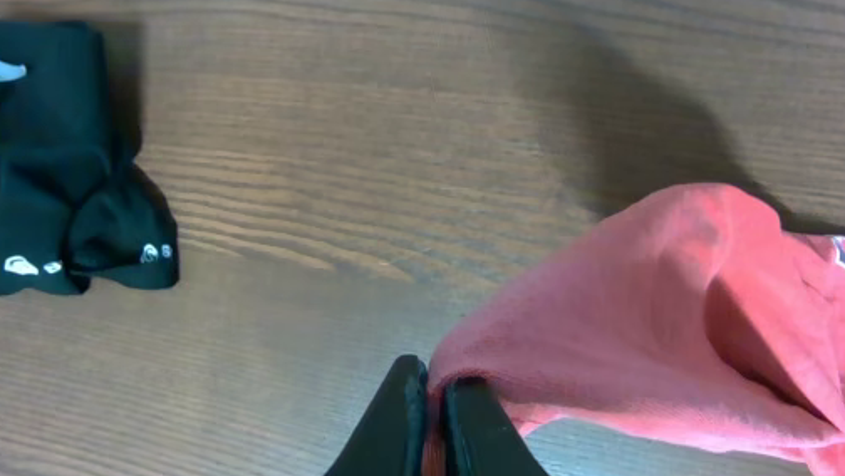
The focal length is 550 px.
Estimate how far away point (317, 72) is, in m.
0.432
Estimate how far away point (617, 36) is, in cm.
39.3
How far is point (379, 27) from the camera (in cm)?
42.9
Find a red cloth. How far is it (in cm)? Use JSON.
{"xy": [711, 332], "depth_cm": 31.1}
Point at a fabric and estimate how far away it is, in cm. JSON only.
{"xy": [25, 213], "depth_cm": 38.3}
